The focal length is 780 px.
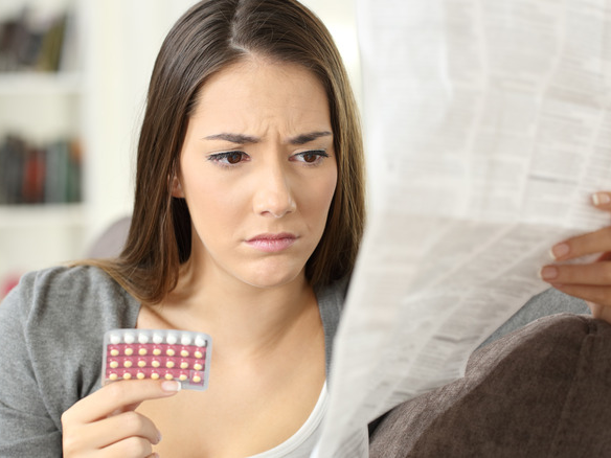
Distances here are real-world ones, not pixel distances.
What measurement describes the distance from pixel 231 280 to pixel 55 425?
336mm

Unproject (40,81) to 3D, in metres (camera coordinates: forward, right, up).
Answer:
(3.04, -1.05, 0.59)

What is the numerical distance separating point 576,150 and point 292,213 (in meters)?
0.40

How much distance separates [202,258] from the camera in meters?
1.26

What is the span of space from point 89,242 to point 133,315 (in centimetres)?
197

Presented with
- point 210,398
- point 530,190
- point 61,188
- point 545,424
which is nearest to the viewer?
point 530,190

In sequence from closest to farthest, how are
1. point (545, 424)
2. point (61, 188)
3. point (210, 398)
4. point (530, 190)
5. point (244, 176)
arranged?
point (530, 190)
point (545, 424)
point (244, 176)
point (210, 398)
point (61, 188)

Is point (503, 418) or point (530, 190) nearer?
point (530, 190)

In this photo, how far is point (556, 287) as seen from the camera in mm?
802

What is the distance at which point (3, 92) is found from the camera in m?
3.03

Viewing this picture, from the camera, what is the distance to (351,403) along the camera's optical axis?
694 mm

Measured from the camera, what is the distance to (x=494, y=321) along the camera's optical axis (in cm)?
81

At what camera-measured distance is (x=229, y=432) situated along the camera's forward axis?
1.15m

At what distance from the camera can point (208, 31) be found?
1112 mm

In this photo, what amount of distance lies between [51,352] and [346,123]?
0.55 metres

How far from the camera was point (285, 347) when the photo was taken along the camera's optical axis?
125cm

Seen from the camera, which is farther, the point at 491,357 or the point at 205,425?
the point at 205,425

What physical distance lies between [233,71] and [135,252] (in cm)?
38

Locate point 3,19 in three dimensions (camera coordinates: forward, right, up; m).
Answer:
(3.09, -1.22, 0.85)

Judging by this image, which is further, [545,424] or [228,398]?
[228,398]

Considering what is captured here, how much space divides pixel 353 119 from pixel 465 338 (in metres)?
0.49

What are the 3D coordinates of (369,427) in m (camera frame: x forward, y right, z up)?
(1.07, 0.09, -0.27)

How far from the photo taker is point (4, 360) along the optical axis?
1113mm
